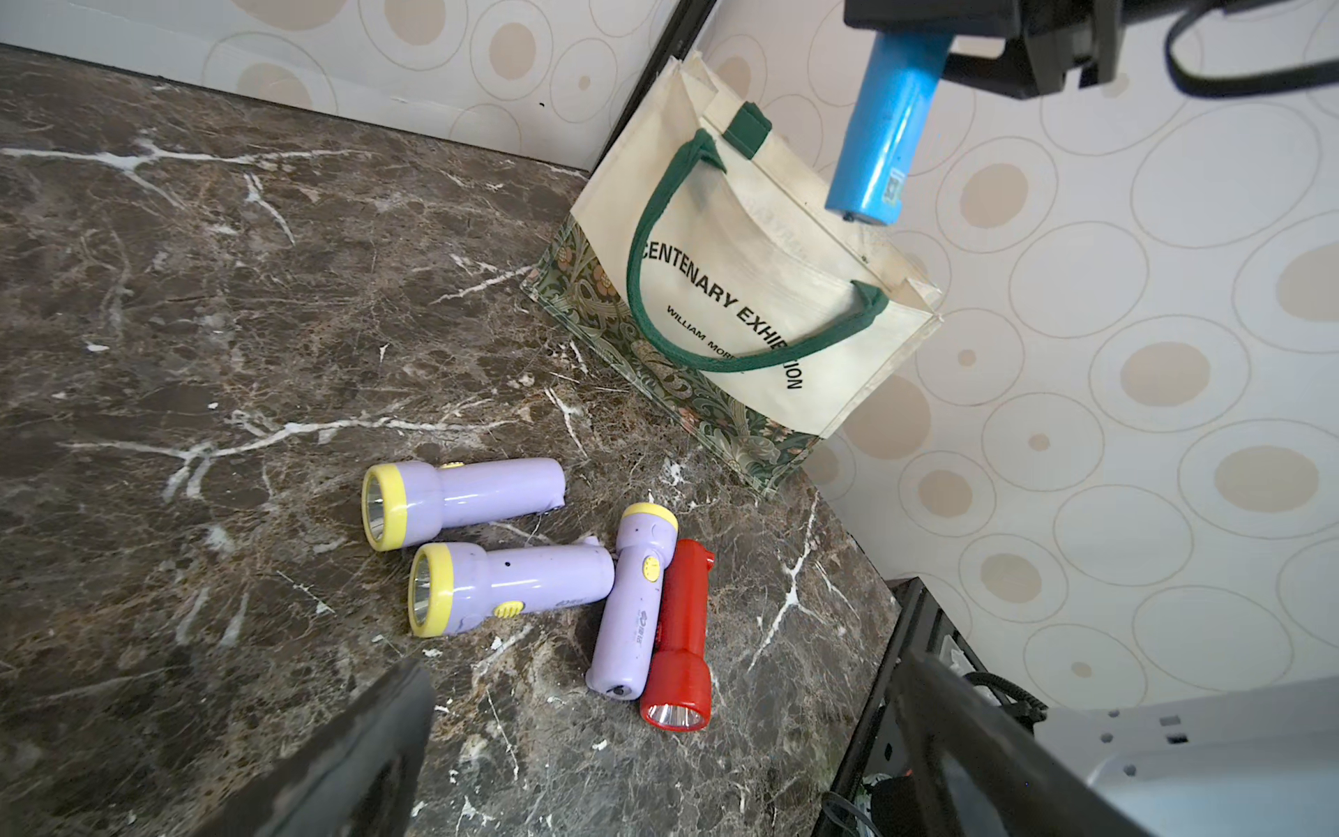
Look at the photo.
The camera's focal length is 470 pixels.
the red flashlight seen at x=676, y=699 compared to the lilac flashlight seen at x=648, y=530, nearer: the red flashlight
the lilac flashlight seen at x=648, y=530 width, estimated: 1.3 inches
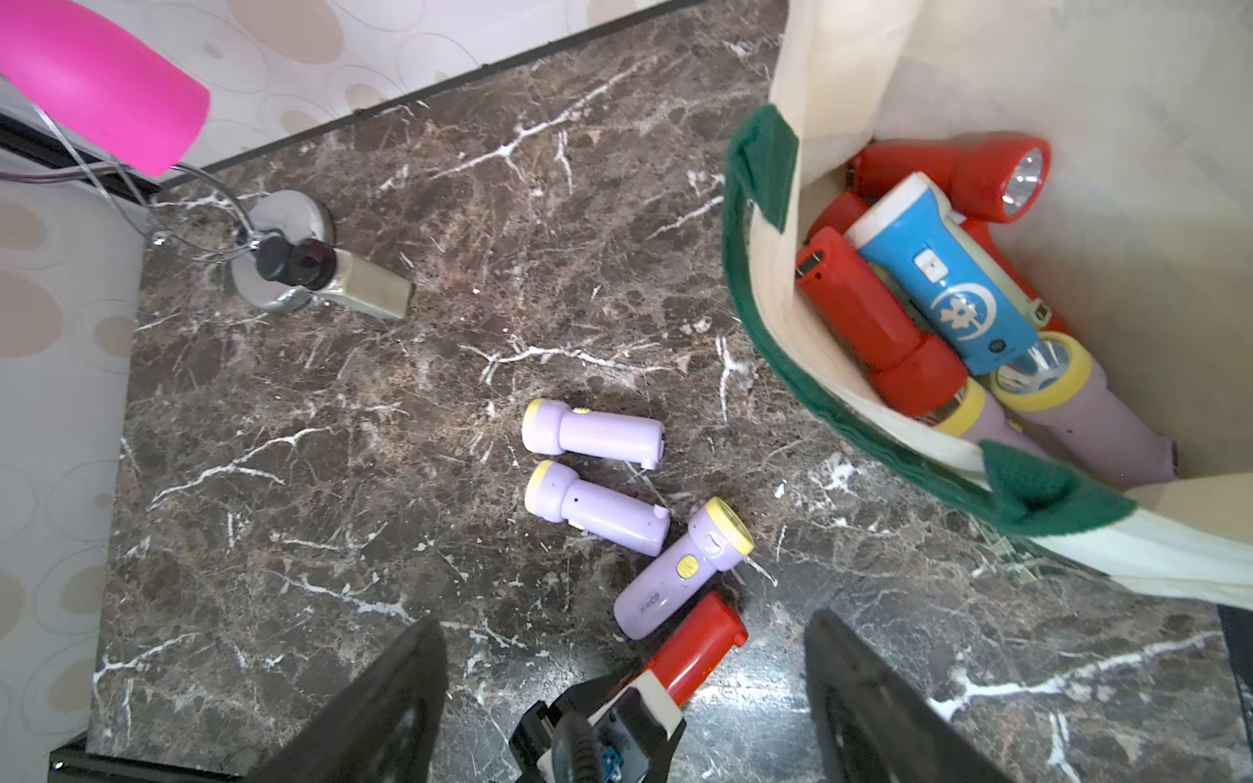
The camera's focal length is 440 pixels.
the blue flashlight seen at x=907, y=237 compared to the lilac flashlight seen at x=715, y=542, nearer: the blue flashlight
